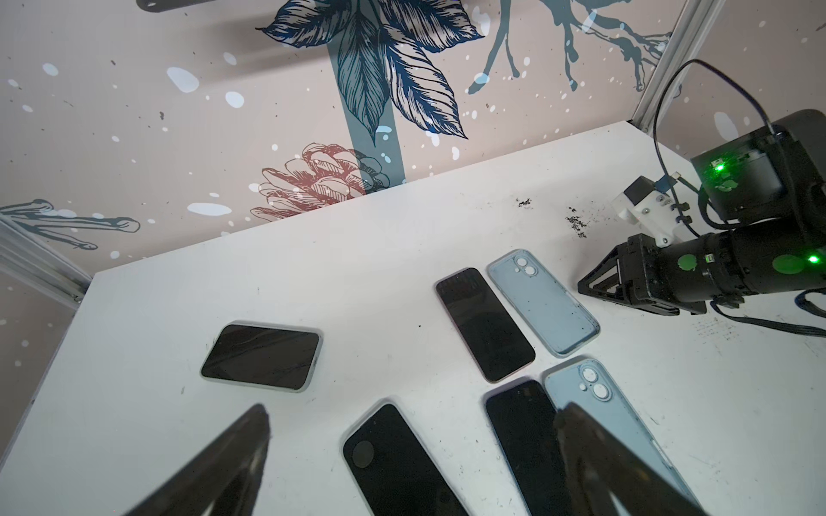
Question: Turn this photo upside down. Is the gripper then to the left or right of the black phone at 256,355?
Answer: Left

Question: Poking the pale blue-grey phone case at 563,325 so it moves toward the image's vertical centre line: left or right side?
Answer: Right

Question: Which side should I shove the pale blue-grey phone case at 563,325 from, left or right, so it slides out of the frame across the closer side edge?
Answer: Left

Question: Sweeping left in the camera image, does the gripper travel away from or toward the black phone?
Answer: Toward

